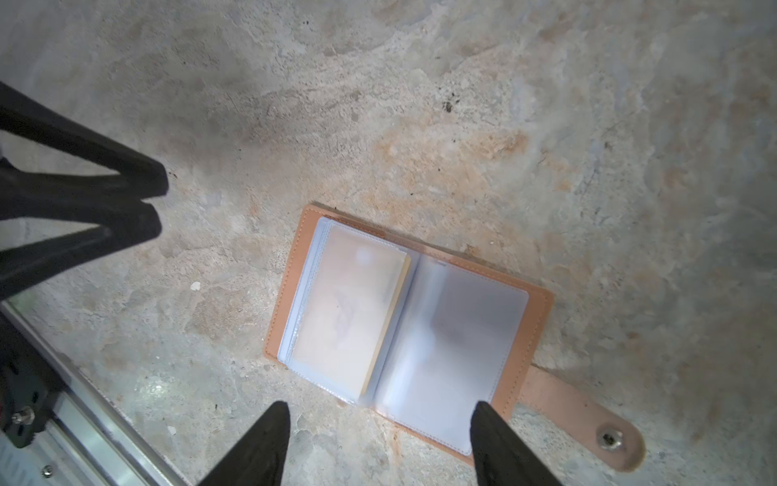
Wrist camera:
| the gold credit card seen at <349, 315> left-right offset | 14mm left |
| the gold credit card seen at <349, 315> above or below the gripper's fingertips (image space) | above |
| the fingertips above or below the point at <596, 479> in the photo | above |
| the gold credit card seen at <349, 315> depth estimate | 169mm |
